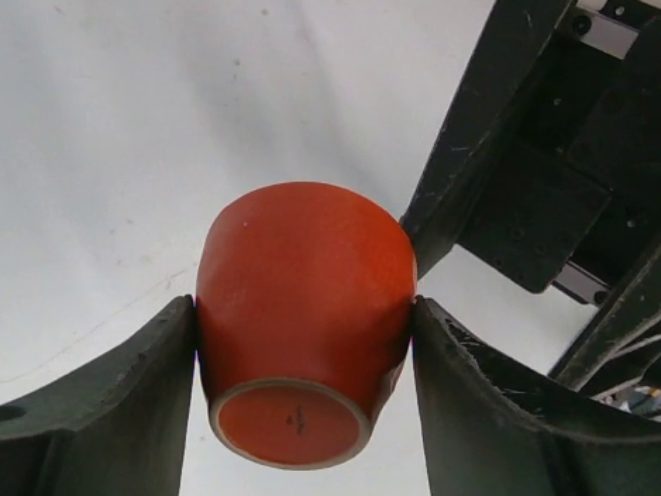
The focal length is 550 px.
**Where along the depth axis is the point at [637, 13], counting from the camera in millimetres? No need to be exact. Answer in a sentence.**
The point at [637, 13] is at a depth of 167 millimetres.

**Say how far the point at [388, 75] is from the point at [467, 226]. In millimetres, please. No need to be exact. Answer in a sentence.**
The point at [388, 75] and the point at [467, 226] sit about 297 millimetres from each other.

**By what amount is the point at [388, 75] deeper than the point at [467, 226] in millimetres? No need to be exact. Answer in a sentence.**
Seen from the camera, the point at [388, 75] lies further off than the point at [467, 226] by about 261 millimetres.

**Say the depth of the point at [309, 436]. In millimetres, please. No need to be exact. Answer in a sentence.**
In camera coordinates, the point at [309, 436] has a depth of 122 millimetres.

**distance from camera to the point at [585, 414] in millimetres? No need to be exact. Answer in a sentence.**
The distance from the camera to the point at [585, 414] is 71 millimetres.

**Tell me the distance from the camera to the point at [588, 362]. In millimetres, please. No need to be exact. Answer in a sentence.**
Looking through the camera, the point at [588, 362] is about 149 millimetres away.

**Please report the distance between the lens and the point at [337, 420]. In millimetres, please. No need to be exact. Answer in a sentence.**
The range from the camera to the point at [337, 420] is 117 millimetres.

